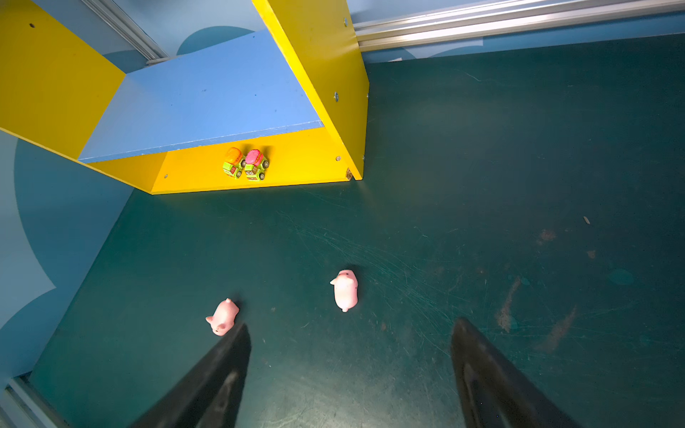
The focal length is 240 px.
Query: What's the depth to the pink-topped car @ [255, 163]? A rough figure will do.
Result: 43 cm
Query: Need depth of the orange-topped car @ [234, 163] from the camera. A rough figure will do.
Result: 45 cm
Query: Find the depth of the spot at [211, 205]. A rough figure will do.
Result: 48 cm
